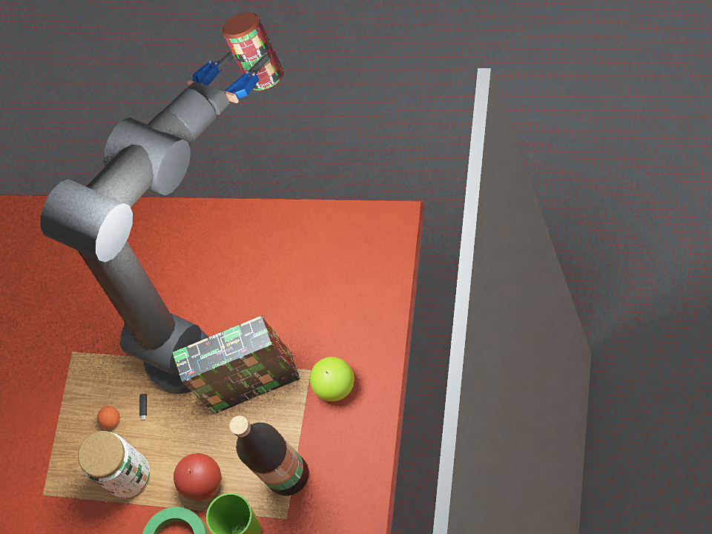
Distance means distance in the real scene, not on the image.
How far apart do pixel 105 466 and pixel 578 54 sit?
1.744 meters

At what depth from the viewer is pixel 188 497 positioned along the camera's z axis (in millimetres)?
3267

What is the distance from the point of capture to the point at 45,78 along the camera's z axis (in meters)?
4.744

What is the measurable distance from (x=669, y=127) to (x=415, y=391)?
82.7cm

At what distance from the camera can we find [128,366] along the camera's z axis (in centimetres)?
343.5

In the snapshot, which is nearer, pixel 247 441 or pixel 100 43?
pixel 247 441

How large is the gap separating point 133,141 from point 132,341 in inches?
15.60

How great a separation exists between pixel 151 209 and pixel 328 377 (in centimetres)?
52.0

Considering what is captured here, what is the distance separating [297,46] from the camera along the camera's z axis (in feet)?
15.146

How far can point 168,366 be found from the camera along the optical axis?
3.257 meters

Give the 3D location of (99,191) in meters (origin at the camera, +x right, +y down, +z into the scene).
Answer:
(-0.392, -0.115, 2.926)

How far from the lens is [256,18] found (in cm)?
315.6

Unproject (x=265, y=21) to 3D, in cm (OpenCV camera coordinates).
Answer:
(-21.9, -59.5, 466.1)

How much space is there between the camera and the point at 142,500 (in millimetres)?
3337

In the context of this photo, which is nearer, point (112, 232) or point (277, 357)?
point (112, 232)

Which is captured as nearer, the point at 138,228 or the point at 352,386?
the point at 352,386

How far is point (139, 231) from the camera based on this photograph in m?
3.530
